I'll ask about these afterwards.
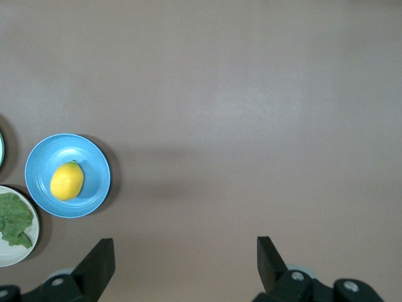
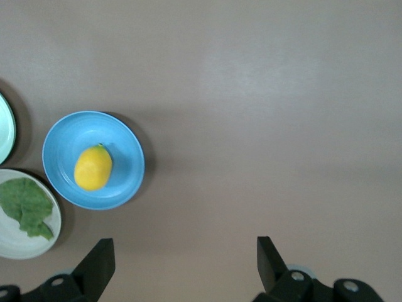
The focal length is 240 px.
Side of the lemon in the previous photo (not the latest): left.
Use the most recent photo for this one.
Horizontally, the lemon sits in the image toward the left.
